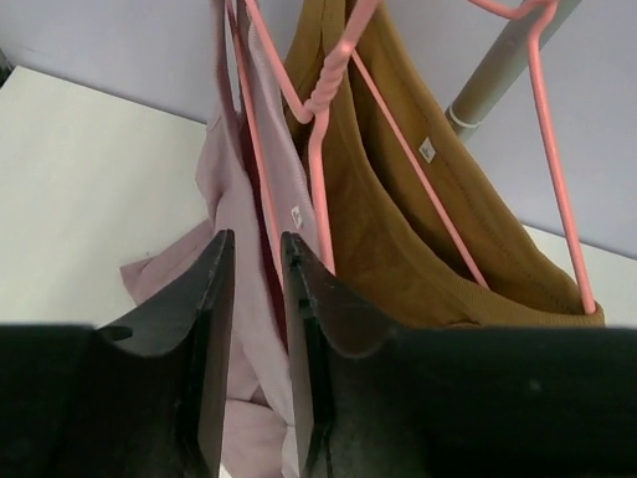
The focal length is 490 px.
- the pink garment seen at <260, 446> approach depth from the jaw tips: 3 centimeters.
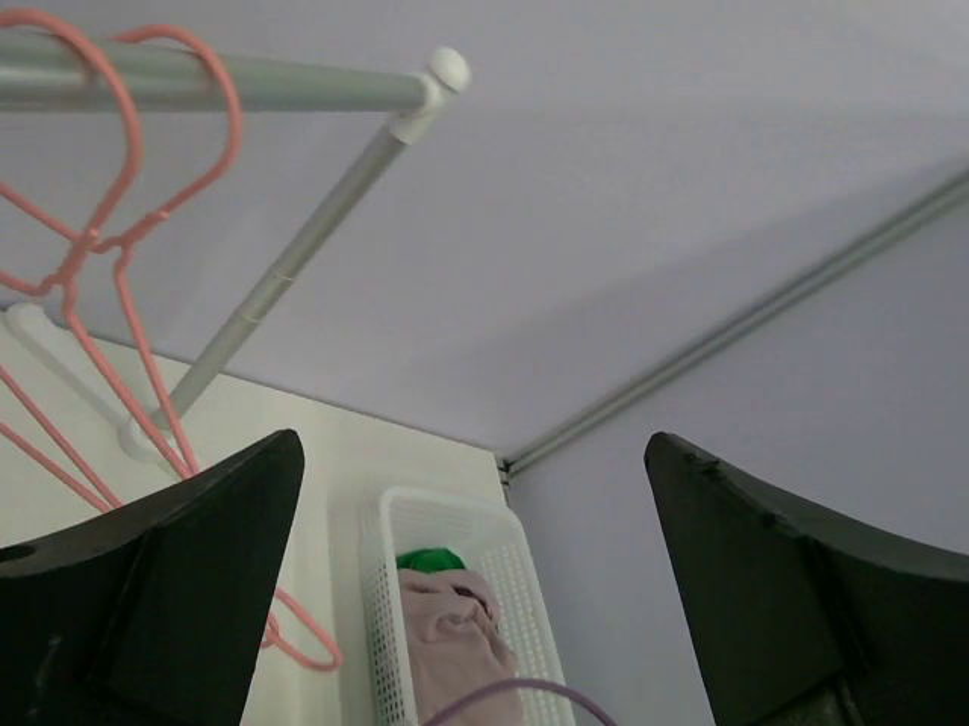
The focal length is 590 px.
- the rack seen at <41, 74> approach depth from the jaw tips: 9 centimeters.
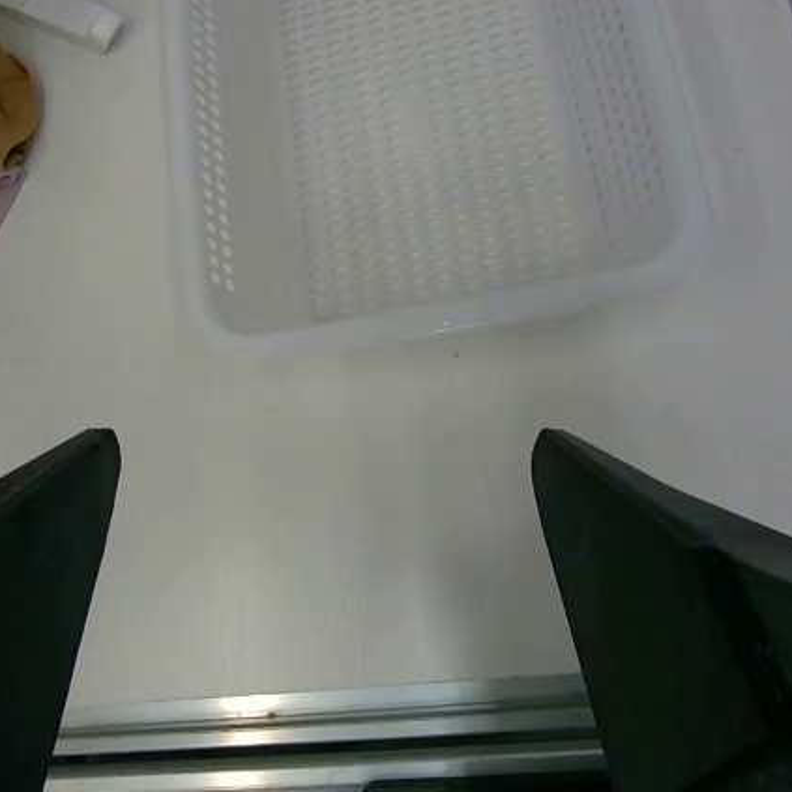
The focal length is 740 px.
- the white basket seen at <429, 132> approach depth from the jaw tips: 35 centimeters.
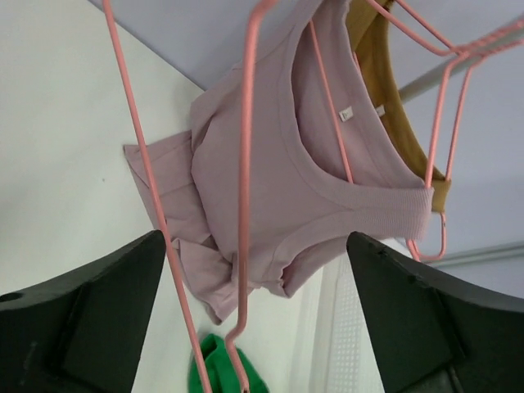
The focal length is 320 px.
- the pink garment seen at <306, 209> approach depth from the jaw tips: 14 centimeters.
